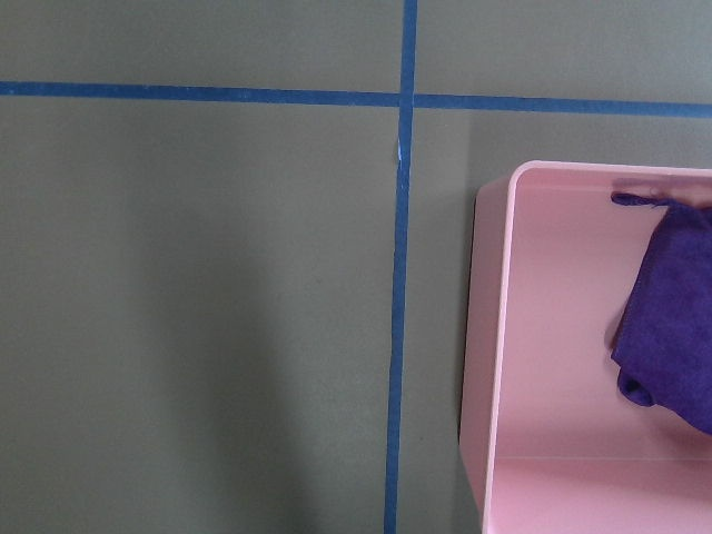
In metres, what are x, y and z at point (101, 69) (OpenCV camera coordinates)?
(-0.186, -0.142, 0.373)

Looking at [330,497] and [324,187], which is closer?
[324,187]

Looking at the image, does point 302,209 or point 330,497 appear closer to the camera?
point 302,209

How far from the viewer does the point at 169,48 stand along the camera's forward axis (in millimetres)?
374

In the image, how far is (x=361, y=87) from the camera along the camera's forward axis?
383 mm

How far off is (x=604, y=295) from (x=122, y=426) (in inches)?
15.64

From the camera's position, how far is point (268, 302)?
0.401m

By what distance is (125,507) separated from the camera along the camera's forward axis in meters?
0.417

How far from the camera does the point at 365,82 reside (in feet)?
1.256

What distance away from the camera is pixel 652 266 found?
40.1 cm

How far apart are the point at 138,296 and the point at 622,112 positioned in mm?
397

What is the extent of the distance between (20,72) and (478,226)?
13.82 inches

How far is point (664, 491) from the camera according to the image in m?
0.388

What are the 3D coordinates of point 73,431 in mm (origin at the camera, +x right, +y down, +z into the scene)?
(-225, 132, 407)

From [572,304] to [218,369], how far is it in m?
0.285

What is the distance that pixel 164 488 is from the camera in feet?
1.368

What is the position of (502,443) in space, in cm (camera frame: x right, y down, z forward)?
(11.9, 14.6, 42.2)

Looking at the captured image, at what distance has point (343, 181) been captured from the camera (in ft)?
1.284

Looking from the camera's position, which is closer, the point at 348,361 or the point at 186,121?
the point at 186,121

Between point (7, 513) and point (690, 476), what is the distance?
0.549 m

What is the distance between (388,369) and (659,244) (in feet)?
0.763
